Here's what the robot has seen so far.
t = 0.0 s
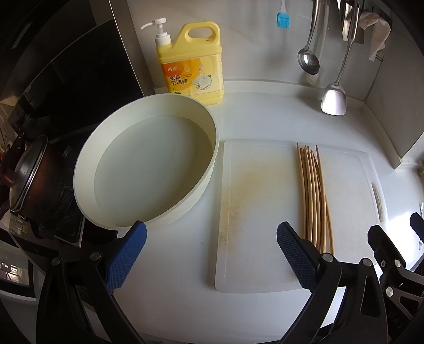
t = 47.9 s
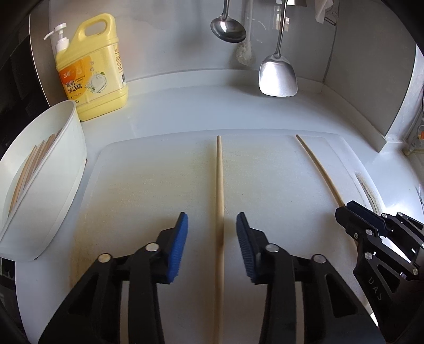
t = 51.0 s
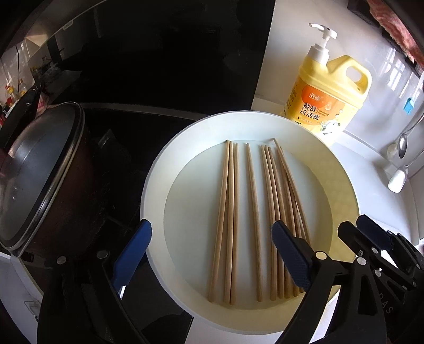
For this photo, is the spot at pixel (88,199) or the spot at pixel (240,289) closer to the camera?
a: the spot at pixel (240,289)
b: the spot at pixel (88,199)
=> b
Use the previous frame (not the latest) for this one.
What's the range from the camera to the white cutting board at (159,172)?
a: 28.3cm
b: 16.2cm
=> b
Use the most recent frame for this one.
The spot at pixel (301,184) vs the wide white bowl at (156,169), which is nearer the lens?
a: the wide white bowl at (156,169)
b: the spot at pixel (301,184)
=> a
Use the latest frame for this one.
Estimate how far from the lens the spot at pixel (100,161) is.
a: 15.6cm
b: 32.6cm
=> a
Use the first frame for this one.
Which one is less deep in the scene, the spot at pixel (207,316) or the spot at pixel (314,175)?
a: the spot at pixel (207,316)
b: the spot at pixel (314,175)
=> a
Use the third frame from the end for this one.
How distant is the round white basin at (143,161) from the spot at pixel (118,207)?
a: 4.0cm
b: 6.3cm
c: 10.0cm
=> c
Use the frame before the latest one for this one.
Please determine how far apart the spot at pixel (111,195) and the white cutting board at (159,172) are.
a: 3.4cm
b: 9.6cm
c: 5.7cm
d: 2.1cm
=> c
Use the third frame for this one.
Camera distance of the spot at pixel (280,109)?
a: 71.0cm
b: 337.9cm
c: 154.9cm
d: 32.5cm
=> d
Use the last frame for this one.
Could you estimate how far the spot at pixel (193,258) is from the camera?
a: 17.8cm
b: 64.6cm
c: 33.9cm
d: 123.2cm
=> a
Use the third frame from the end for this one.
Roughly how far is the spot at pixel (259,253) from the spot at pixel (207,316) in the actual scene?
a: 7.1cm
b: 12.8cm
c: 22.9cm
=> b
